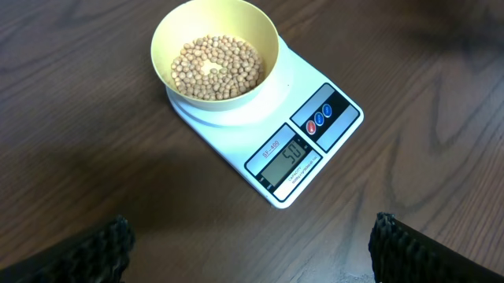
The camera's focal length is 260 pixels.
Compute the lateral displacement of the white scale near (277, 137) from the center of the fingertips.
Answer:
1.0 inches right.
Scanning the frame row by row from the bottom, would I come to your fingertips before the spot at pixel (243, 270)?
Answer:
No.
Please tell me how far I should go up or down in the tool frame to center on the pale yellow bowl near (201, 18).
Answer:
2.8 inches up.
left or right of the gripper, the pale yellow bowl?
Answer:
Left.
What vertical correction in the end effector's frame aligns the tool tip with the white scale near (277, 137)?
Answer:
1.7 inches down.
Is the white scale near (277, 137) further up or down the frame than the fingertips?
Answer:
Up.
